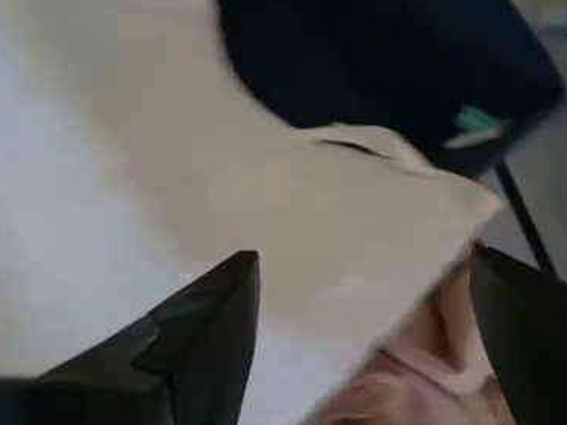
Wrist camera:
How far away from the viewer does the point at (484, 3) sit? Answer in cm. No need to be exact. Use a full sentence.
Seen from the camera, the point at (484, 3) lies at a depth of 33 cm.
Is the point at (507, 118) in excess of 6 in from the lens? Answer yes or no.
yes
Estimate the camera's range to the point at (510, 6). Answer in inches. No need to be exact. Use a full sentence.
In this image, the depth of the point at (510, 6) is roughly 12 in.
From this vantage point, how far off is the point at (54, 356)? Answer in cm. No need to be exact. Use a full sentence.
The distance between the lens and the point at (54, 356) is 25 cm.
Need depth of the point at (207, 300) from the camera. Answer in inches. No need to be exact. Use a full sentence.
From where the picture was taken, the point at (207, 300) is about 3 in away.
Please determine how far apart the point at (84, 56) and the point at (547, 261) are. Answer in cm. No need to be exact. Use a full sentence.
The distance from the point at (84, 56) to the point at (547, 261) is 165 cm.
